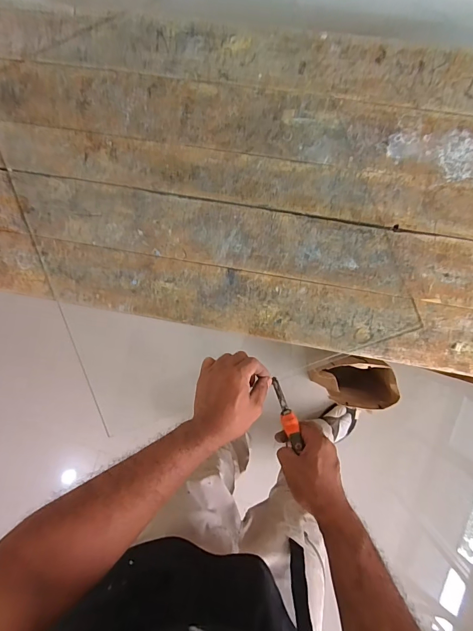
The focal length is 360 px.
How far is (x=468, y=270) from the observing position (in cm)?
53.0

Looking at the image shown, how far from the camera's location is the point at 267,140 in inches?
21.66

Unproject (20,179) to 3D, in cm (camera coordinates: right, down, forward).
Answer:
(-35.1, -21.9, 57.8)

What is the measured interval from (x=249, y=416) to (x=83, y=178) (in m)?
0.452

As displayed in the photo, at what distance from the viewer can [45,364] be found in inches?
63.17

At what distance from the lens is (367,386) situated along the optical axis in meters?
1.230

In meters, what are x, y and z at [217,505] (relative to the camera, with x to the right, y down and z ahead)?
(-0.033, 0.333, 0.610)

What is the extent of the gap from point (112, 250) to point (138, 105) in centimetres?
23.0

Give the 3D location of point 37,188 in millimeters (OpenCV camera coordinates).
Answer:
(-321, -204, 574)

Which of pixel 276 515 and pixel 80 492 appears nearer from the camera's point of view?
pixel 80 492

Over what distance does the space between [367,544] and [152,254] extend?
1.571ft

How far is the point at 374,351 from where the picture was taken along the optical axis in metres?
0.539

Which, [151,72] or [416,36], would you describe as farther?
[416,36]

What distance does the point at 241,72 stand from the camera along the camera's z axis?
1.817 ft

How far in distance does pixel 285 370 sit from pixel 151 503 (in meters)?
0.925

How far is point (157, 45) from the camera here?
0.563 meters

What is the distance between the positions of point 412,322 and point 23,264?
2.021 ft

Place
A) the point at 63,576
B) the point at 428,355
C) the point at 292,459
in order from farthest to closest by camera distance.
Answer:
1. the point at 428,355
2. the point at 292,459
3. the point at 63,576

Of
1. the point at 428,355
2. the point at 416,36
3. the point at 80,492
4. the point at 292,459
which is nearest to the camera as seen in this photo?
the point at 80,492

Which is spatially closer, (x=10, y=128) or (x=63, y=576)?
(x=63, y=576)

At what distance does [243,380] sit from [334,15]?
640mm

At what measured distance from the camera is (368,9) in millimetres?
612

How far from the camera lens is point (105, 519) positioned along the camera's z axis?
0.334 metres
